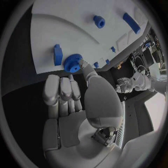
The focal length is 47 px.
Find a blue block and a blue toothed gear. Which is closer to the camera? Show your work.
Blue block: at (58, 55), depth ~ 6.2 cm
Blue toothed gear: at (72, 63), depth ~ 12.0 cm
Depths: 6.2 < 12.0
Answer: blue block
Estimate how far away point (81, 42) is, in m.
0.091
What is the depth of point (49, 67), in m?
0.106
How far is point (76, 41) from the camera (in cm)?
8.2
